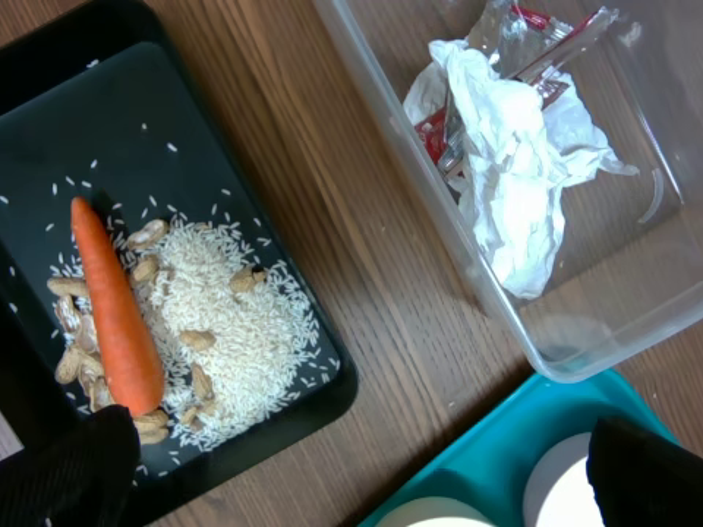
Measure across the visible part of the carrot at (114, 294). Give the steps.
Actual size: about 12.4 cm
Edge pixels: (94, 213), (144, 413)
Size in the image = sqrt((144 - 94)^2 + (413 - 213)^2) = 206 px
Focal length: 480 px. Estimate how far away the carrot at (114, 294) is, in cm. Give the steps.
Distance = focal length * actual size / size in the image = 480 * 12.4 / 206 = 28.9 cm
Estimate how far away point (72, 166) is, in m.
0.293
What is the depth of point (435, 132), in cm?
28.4
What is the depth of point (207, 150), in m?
0.298
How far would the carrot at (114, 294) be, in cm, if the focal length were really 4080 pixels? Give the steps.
Distance = focal length * actual size / size in the image = 4080 * 12.4 / 206 = 245.6 cm
